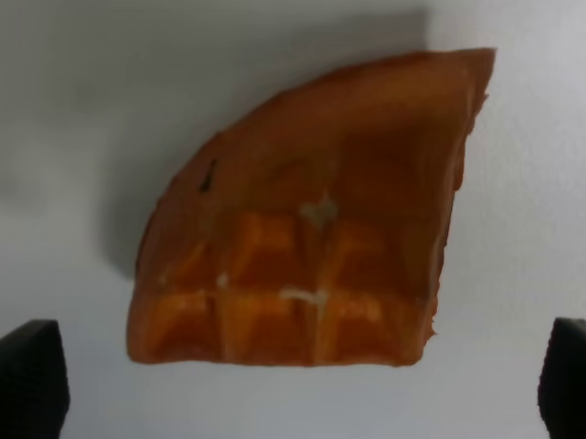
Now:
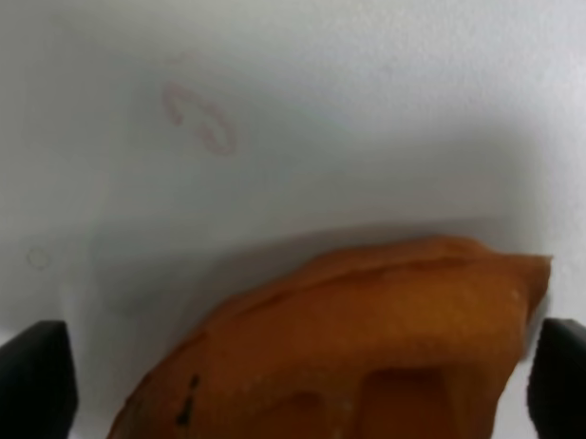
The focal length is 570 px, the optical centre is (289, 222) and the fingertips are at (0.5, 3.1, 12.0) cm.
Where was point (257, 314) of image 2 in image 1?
[264, 111]
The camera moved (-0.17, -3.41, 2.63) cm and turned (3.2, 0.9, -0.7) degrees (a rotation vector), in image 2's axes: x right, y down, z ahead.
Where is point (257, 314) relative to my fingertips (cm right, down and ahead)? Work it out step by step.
Match in image 1: (264, 111)
Lens distortion: small
Without the rotation = (264, 111) rotated by (-3.2, -0.9, 0.7) degrees = (256, 143)
Parallax in y = 143 - 314 = -171 px
Pixels from centre = 143 - 222 = -79 px
Depth = (focal length · move down - pixels from centre · move ahead) / parallax = (570 · (-3.41) - (-79) · 2.63) / (-171) = (-1943.7 - (-207.77)) / (-171) = -1735.93 / (-171) = 10.2 cm
Right of the camera = (x - centre x) · depth / focal length = (257 - 289) · 10.2 / 570 = -0.6 cm
Down from the camera = (y - centre y) · depth / focal length = (314 - 222) · 10.2 / 570 = 1.6 cm
Offset = (right, down, depth) - fingertips = (-0.6, 1.6, 10.2) - (0.5, 3.1, 12.0) = (-1.1, -1.5, -1.8) cm
Is that point where the fingertips would close? no
